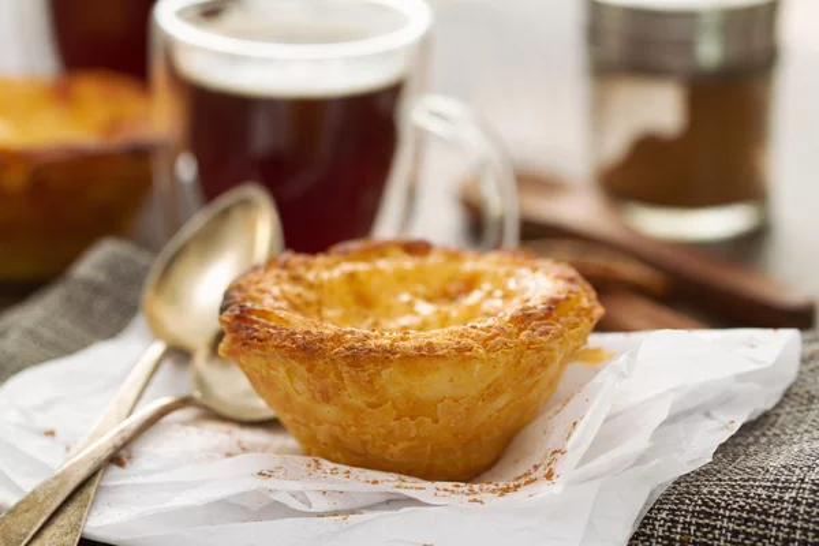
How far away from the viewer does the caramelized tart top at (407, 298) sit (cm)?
35.0

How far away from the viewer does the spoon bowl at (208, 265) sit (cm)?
41.2

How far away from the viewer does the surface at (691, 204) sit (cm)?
50.7

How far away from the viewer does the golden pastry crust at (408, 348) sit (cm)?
31.6

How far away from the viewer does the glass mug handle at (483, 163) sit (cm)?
48.4

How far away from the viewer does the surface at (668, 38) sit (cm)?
49.1

